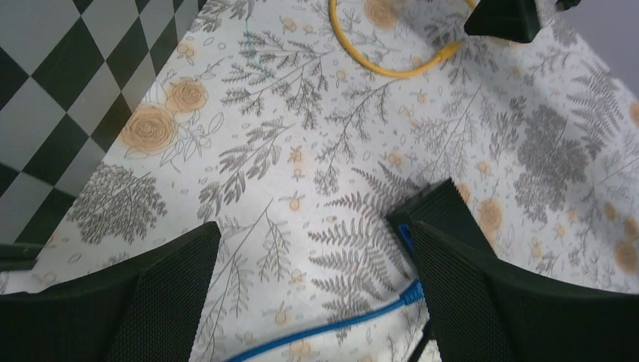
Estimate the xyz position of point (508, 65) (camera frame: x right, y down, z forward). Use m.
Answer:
(0.229, -0.146, 0.392)

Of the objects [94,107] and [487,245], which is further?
[487,245]

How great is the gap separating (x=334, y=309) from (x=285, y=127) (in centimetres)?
15.7

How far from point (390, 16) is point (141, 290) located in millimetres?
359

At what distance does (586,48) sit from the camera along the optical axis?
45.3 cm

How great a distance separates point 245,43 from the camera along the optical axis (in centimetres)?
28.7

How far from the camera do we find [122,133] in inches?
9.40

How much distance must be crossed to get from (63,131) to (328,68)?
0.709 feet

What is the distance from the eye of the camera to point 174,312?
0.333 feet

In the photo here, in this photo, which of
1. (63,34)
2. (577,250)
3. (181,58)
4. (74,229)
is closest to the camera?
(63,34)

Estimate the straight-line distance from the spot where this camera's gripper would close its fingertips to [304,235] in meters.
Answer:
0.119

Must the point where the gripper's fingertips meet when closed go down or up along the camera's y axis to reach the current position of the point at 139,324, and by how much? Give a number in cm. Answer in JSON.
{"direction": "down", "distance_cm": 1.7}

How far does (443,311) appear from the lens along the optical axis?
4.38 inches

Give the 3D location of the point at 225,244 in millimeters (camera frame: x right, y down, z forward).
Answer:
(-72, 45, 245)

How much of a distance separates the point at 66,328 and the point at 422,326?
0.912 ft

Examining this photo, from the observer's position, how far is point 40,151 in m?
0.162

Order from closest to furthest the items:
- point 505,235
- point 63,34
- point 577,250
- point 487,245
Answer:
point 63,34
point 487,245
point 505,235
point 577,250

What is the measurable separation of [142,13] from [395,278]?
26.9 centimetres

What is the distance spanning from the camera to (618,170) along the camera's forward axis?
415mm

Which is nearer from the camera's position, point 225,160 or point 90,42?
point 90,42

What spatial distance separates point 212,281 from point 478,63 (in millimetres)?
367

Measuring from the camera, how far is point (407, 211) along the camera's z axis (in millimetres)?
268

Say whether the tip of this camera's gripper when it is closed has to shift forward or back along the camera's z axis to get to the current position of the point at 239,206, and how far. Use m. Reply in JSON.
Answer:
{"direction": "forward", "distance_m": 0.105}

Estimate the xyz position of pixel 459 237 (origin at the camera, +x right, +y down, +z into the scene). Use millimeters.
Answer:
(121, 47, 282)

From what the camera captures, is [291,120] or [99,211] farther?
[291,120]

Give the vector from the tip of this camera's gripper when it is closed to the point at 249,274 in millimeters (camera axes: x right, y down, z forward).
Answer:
(-52, 49, 96)

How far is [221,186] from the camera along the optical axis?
0.253 m
